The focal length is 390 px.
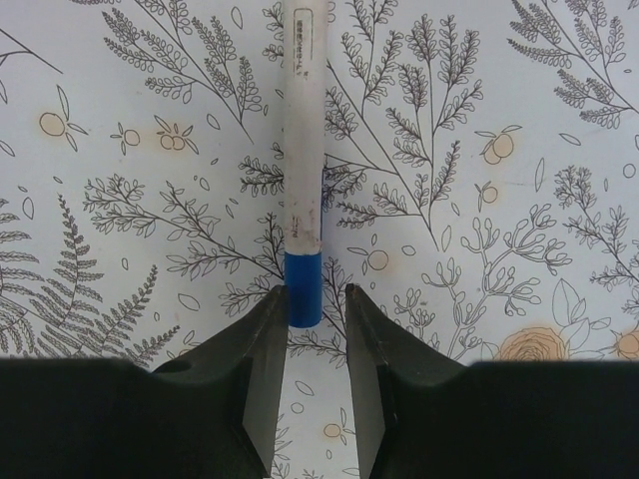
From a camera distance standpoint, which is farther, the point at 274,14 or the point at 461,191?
the point at 461,191

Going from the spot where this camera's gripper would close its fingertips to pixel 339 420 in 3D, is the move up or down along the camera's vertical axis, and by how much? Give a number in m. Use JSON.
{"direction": "down", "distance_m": 0.067}

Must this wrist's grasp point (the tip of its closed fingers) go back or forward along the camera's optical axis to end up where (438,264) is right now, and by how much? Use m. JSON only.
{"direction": "forward", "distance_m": 0.023}

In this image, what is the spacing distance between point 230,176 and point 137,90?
0.145ft

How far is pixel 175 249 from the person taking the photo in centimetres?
15.8

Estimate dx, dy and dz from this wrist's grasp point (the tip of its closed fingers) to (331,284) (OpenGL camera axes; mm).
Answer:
(7, 1, -20)

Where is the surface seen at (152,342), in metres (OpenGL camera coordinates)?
(-0.072, -0.043, -0.168)

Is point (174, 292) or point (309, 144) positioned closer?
point (309, 144)

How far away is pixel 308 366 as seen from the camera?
179 millimetres

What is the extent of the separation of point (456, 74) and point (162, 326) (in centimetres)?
15.7

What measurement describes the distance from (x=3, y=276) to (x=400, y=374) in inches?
6.45

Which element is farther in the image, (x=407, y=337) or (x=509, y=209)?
(x=509, y=209)

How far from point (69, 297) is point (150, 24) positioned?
0.361ft

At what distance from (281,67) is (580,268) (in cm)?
16.0

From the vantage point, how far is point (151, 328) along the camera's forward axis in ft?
0.55

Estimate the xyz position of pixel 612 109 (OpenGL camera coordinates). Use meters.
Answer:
(0.121, 0.056, -0.160)

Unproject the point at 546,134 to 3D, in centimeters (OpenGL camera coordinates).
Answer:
(9.4, 4.5, -16.1)

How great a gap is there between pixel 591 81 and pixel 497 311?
0.10 meters

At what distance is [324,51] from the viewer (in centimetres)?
13.4

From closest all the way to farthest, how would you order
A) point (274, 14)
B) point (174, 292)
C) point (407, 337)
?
point (407, 337) < point (274, 14) < point (174, 292)

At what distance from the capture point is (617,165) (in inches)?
6.60

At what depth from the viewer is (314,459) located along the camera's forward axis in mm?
195

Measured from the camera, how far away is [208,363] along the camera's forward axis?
75 millimetres

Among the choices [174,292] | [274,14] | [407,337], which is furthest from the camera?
[174,292]

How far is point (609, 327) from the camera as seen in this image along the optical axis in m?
0.19

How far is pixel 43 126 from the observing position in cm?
14.0

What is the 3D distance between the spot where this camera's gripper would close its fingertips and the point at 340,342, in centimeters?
4.0
